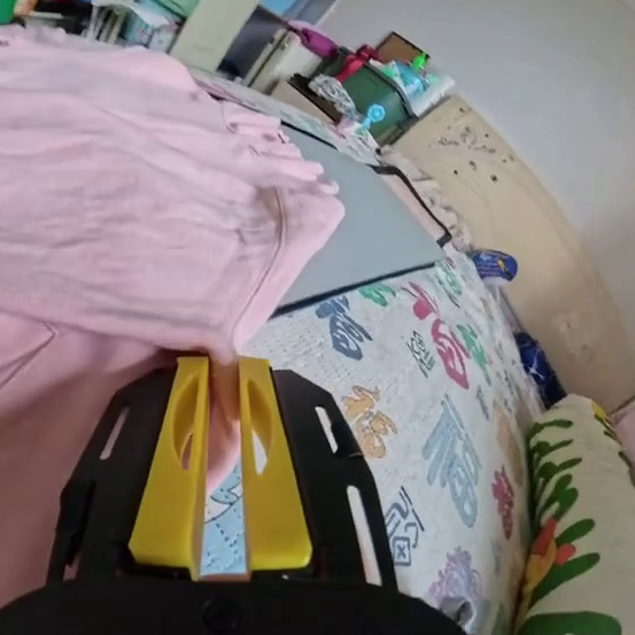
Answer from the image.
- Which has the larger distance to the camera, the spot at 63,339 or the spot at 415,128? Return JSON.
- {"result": "spot at 415,128"}
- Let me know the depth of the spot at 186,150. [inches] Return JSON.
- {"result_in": 18.7}
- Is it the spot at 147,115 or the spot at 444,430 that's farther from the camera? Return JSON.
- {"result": "spot at 444,430"}
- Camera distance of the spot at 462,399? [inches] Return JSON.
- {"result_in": 31.4}
